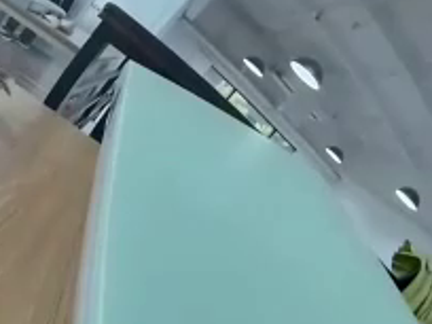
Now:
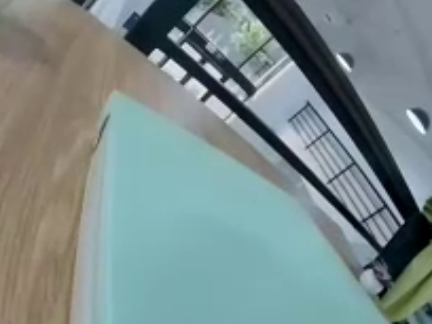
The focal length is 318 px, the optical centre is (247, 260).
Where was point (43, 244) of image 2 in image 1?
out of view
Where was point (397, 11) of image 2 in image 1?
[373, 101]
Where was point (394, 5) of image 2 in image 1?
[370, 96]
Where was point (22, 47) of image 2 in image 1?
out of view
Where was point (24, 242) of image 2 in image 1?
out of view
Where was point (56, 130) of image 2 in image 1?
[1, 173]
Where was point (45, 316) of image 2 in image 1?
out of view
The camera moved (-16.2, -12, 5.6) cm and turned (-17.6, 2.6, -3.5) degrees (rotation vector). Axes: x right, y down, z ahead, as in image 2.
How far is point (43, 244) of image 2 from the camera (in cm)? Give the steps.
Same point in image 1: out of view, so can't triangulate
Depth by eye ≈ 15.5 cm
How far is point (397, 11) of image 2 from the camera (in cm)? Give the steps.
Same point in image 1: (373, 101)
Lens distortion: too large to triangulate
Depth by eye ≈ 429.5 cm
